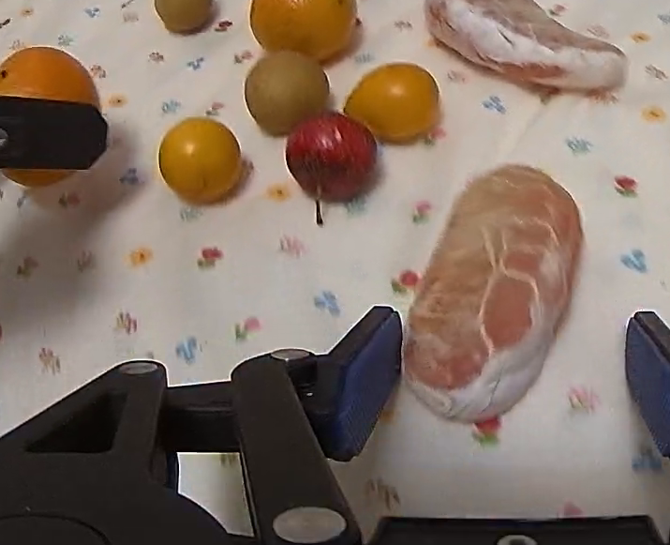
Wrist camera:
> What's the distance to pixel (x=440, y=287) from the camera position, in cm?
approximately 15.6 centimeters
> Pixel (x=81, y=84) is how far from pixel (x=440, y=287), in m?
approximately 0.126 meters
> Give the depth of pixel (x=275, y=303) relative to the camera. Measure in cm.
approximately 18.6 centimeters
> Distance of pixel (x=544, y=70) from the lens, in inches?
approximately 8.2 inches
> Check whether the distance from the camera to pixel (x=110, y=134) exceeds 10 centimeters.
yep
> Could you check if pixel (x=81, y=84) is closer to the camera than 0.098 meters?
nope
